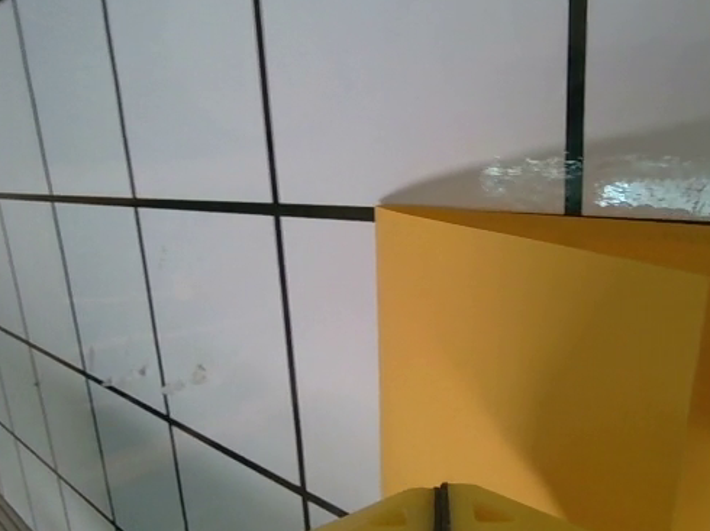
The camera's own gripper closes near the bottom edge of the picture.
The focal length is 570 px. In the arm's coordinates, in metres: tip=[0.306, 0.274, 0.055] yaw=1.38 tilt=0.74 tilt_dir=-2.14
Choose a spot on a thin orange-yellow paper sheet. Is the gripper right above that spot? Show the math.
Thin orange-yellow paper sheet: at (577, 365)
Where the gripper would land: (554, 438)
Error right in the picture ≈ 0.006 m
Error up in the picture ≈ 0.017 m
Picture right, in the arm's axes = (cos(yaw), sin(yaw)) = (cos(1.38), sin(1.38)) = (0.190, 0.982)
Picture up, in the arm's axes = (-sin(yaw), cos(yaw)) = (-0.982, 0.190)
Move = error right × picture right + error up × picture up = 0.006 × (0.190, 0.982) + 0.017 × (-0.982, 0.190) = (-0.016, 0.009) m
Target = tip + move = (0.306, 0.274) + (-0.016, 0.009) = (0.290, 0.283) m
Distance to move = √((-0.016)² + 0.009²) = 0.018 m
Lined up (within 0.02 m)? 0.018 < 0.02, so yes
